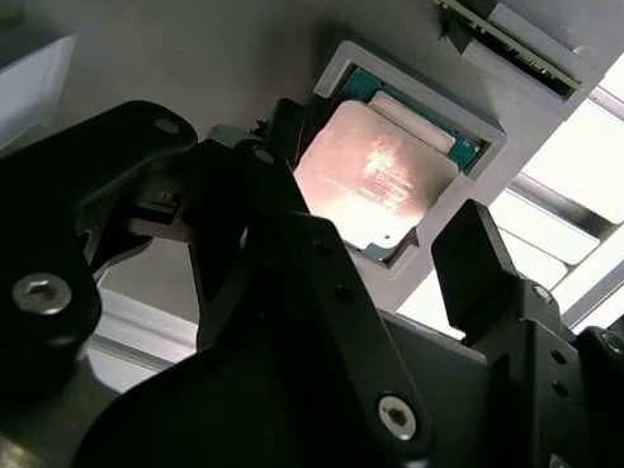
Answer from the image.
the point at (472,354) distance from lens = 3.6 inches
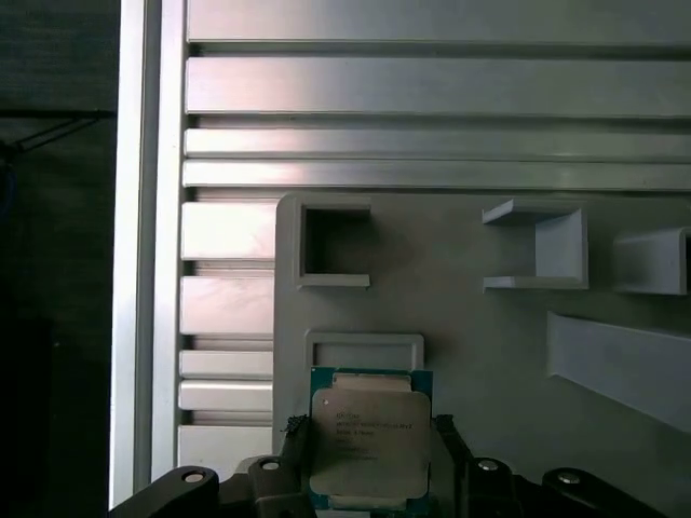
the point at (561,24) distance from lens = 9.1 inches
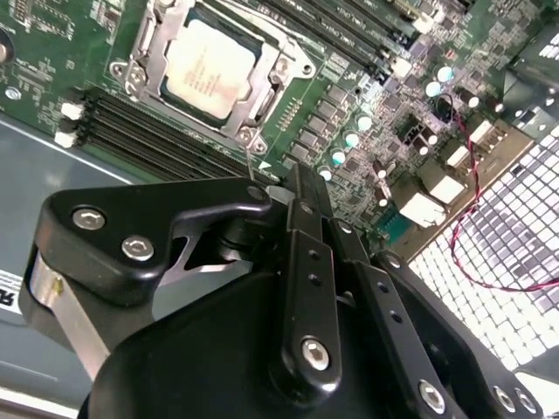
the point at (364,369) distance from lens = 2.9 inches
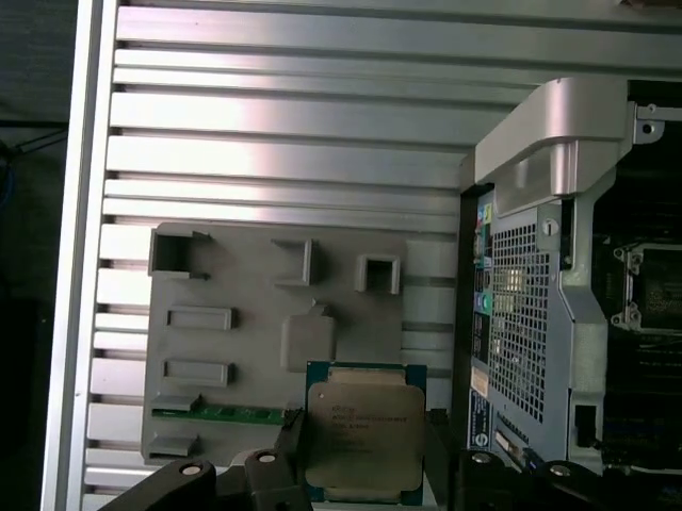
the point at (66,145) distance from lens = 48.5 inches
